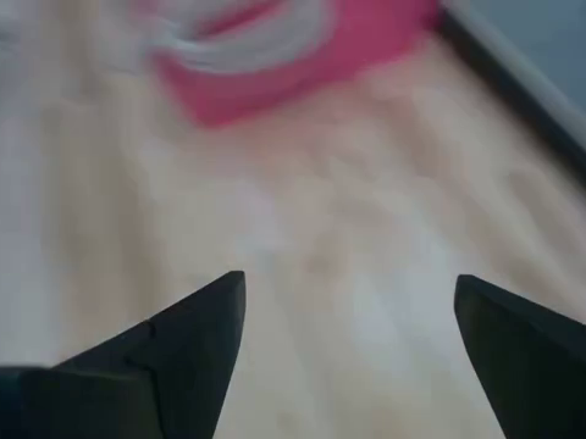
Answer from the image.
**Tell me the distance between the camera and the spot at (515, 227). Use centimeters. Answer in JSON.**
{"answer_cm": 29.6}

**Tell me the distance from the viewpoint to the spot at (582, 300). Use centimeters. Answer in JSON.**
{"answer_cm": 26.6}

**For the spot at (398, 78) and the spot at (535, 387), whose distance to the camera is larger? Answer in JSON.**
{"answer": "spot at (398, 78)"}

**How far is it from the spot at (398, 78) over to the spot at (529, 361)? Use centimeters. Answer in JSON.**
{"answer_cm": 35.1}

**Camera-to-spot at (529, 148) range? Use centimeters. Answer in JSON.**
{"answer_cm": 32.6}

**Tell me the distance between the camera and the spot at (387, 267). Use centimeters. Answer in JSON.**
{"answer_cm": 29.4}

